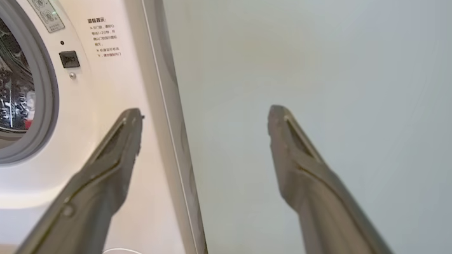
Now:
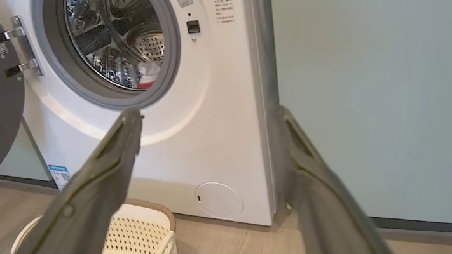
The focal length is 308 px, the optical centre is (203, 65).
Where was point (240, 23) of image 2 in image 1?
[129, 58]
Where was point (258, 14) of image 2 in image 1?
[152, 44]
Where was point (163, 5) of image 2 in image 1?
[24, 30]
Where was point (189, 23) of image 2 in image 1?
[63, 54]
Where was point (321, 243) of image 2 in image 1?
on the gripper
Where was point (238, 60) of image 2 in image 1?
[130, 105]
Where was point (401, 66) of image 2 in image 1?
[332, 109]
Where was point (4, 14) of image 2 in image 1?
out of view
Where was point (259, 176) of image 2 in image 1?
[172, 240]
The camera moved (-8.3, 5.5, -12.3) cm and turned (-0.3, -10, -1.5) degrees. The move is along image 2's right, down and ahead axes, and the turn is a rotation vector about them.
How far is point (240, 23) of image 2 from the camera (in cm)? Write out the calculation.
In image 1: (129, 58)
Lens distortion: small
Corrected for the turn = (129, 58) rotated by (0.3, 10, 1.5) degrees = (184, 55)
Shift in x = 184 - 240 = -56 px
Pixels from centre = 184 - 203 = -19 px
Depth = (focal length * move right - pixels from centre * move ahead) / shift = (308 * (-8.3) - (-19) * (-12.3)) / (-56) = (-2556.4 - 233.7) / (-56) = -2790.1 / (-56) = 49.8 cm
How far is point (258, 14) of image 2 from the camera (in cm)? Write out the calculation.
In image 1: (152, 44)
Lens distortion: small
Corrected for the turn = (152, 44) rotated by (0.3, 10, 1.5) degrees = (207, 42)
Shift in x = 207 - 258 = -51 px
Pixels from centre = 207 - 203 = 4 px
Depth = (focal length * move right - pixels from centre * move ahead) / shift = (308 * (-8.3) - 4 * (-12.3)) / (-51) = (-2556.4 - (-49.2)) / (-51) = -2507.2 / (-51) = 49.2 cm
